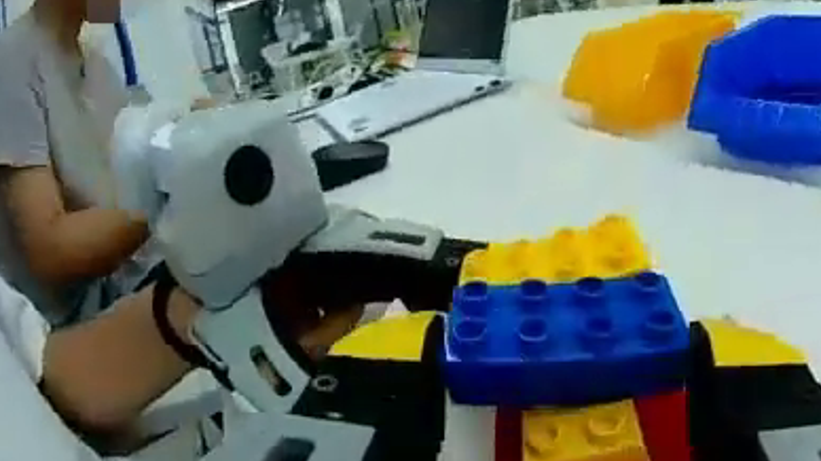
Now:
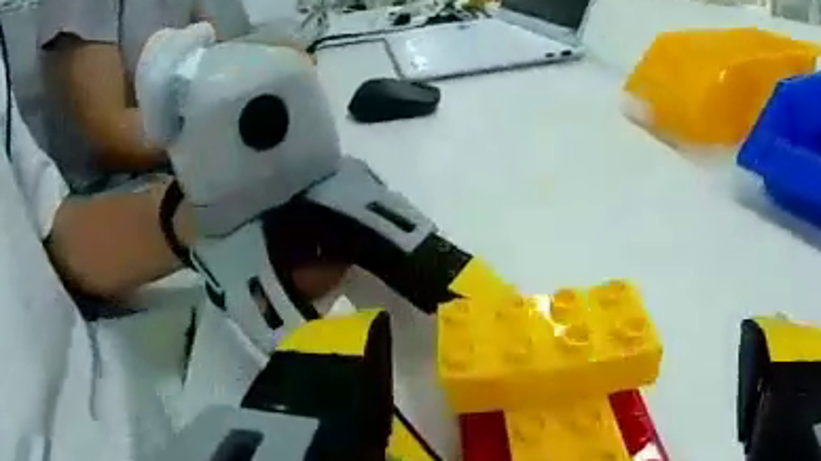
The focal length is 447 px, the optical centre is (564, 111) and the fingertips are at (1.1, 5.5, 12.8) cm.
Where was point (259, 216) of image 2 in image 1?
[256, 283]
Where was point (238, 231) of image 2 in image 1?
[238, 302]
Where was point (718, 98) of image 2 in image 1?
[653, 79]
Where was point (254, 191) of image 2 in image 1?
[250, 251]
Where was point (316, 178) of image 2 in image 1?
[308, 231]
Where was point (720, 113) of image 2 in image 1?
[658, 92]
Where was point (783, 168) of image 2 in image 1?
[733, 120]
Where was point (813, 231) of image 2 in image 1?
[776, 169]
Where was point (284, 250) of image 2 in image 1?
[284, 321]
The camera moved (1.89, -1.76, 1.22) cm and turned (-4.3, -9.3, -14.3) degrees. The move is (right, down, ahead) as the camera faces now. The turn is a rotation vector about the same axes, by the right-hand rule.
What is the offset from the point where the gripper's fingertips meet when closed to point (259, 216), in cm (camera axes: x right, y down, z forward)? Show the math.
In image 1: (256, 283)
Lens distortion: large, but it has little effect on this depth
Without the rotation = (256, 283) rotated by (4.3, 9.3, 14.3) degrees = (333, 169)
Disparity in x = 333 - 259 = 74 px
Pixels from centre = 333 - 564 = -231 px
Depth = (focal length * move right - pixels from centre * move ahead) / disparity = (447 * 1.89 - (-231) * 1.22) / 74 = (844.83 - (-281.82)) / 74 = 1126.65 / 74 = 15.2 cm
Right of the camera ≈ -12.8 cm
Down from the camera ≈ 4.5 cm
From the fingertips = (right, down, depth) - fingertips = (-12.8, 4.5, 15.2) - (1.1, 5.5, 12.8) = (-13.9, -1.0, 2.4) cm
Is that point where the fingertips would close? no
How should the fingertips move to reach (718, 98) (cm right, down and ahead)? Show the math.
In image 1: (653, 79)
Lens distortion: too large to triangulate
Depth by eye ≈ 35.4 cm
Right of the camera ≈ 12.8 cm
Down from the camera ≈ -1.1 cm
From the fingertips = (right, down, depth) - fingertips = (12.8, -1.1, 35.4) - (1.1, 5.5, 12.8) = (11.7, -6.6, 22.6) cm
Is that point where the fingertips would close? no
